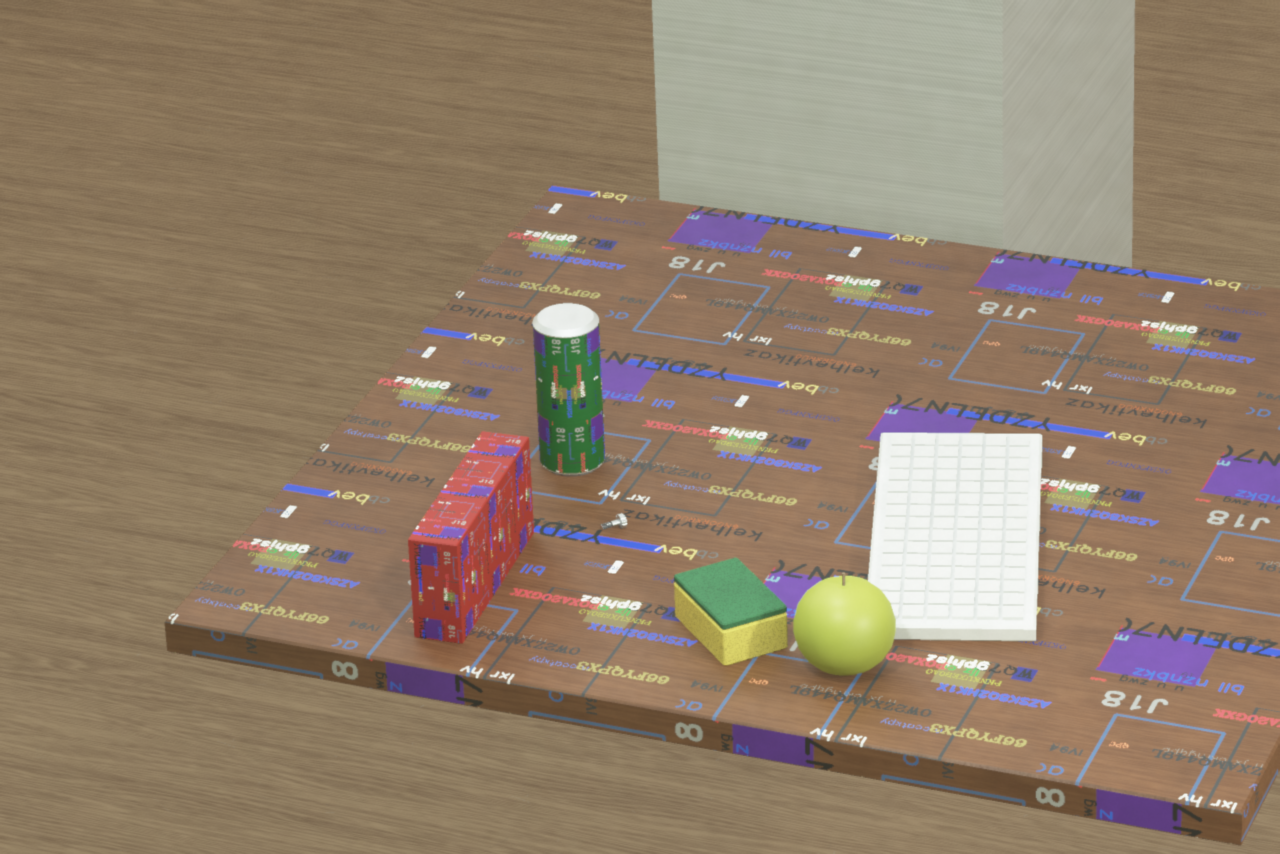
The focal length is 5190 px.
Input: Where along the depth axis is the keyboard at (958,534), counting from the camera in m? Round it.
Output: 4.0m
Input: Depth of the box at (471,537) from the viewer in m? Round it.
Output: 4.0m
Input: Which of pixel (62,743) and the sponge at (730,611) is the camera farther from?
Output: pixel (62,743)
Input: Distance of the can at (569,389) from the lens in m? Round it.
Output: 4.1m
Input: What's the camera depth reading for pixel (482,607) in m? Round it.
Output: 4.0m
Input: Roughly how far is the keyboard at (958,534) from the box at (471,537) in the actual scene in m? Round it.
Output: 0.4m
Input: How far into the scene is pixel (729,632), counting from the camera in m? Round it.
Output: 3.9m
